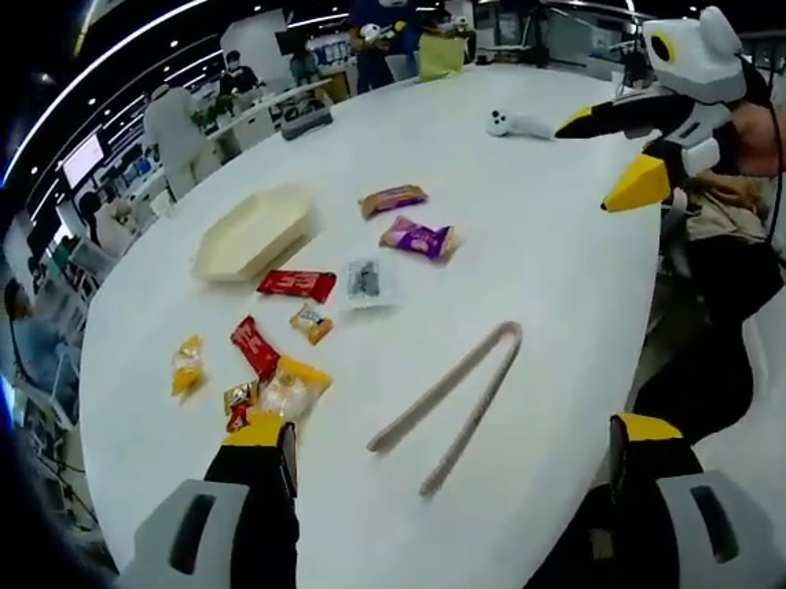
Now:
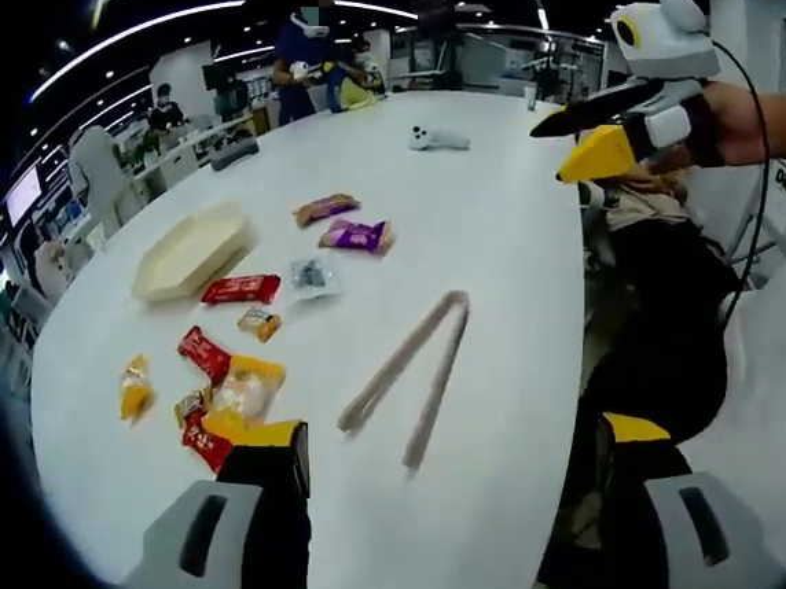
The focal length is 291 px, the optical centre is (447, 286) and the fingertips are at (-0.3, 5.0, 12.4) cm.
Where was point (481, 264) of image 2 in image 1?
[543, 289]
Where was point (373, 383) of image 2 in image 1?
[408, 413]
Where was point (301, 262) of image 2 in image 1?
[359, 264]
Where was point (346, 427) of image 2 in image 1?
[375, 449]
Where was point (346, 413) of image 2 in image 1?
[377, 438]
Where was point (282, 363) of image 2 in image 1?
[327, 371]
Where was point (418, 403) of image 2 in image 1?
[450, 435]
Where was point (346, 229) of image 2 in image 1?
[408, 232]
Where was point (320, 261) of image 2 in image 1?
[378, 264]
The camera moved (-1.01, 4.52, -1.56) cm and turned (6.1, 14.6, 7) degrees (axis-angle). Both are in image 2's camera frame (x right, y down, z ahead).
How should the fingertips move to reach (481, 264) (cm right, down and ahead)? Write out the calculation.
In image 1: (543, 289)
Lens distortion: small
With the camera's turn undone = (543, 289) rotated by (-6.1, -14.6, -7) degrees = (467, 312)
Parallax in y = 312 - 264 = 48 px
Pixels from centre = 312 - 286 = 26 px
Depth = (focal length · move down - pixels from centre · move ahead) / parallax = (291 · 4.52 - 26 · (-1.56)) / 48 = (1315.32 - (-40.56)) / 48 = 1355.88 / 48 = 28.2 cm
Right of the camera = (x - centre x) · depth / focal length = (481 - 447) · 28.2 / 291 = 3.3 cm
Down from the camera = (y - centre y) · depth / focal length = (264 - 286) · 28.2 / 291 = -2.1 cm
Offset = (right, down, depth) - fingertips = (3.3, -2.1, 28.2) - (-0.3, 5.0, 12.4) = (3.6, -7.1, 15.8) cm
Between the fingers? no
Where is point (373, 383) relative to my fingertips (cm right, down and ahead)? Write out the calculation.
In image 1: (408, 413)
Lens distortion: small
With the camera's turn undone = (408, 413) rotated by (-6.1, -14.6, -7) degrees = (344, 471)
Parallax in y = 471 - 383 = 88 px
Pixels from centre = 471 - 286 = 185 px
Depth = (focal length · move down - pixels from centre · move ahead) / parallax = (291 · 4.52 - 185 · (-1.56)) / 88 = (1315.32 - (-288.6)) / 88 = 1603.92 / 88 = 18.2 cm
Right of the camera ≈ -5.0 cm
Down from the camera ≈ 6.5 cm
Offset = (right, down, depth) - fingertips = (-5.0, 6.5, 18.2) - (-0.3, 5.0, 12.4) = (-4.7, 1.5, 5.8) cm
Between the fingers? no
